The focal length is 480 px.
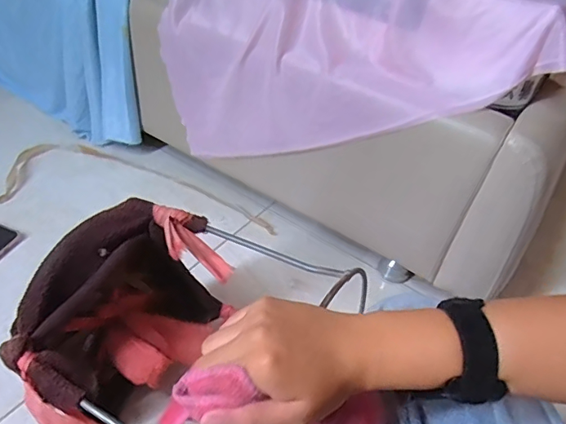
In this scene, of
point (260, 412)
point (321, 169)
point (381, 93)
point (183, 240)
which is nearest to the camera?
point (260, 412)

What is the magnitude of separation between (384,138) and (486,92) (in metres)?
0.131

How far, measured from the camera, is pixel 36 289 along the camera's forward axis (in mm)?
433

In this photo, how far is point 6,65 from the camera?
1104 millimetres

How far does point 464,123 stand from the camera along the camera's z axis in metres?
0.594

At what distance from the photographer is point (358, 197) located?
72.5 cm

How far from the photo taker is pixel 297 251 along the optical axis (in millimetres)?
837

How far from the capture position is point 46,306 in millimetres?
434

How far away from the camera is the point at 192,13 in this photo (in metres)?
0.747

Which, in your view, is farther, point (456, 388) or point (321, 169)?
point (321, 169)

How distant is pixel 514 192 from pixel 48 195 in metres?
0.742

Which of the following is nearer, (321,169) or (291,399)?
(291,399)

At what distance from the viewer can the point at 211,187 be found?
0.916 m

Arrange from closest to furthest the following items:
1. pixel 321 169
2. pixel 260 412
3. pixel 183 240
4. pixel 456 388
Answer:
pixel 260 412, pixel 456 388, pixel 183 240, pixel 321 169

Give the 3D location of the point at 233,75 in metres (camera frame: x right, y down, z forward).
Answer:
(-0.078, -0.212, 0.746)

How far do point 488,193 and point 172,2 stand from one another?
0.544 m

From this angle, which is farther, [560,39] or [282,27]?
[282,27]

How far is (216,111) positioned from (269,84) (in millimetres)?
121

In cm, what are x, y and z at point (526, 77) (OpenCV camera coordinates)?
(28.7, -16.0, 59.0)

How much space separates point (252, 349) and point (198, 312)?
0.331 metres

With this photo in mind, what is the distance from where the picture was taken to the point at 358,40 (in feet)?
2.175

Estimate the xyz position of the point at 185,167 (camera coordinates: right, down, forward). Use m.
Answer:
(-0.195, -0.089, 0.954)

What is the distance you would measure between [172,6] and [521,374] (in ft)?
2.281
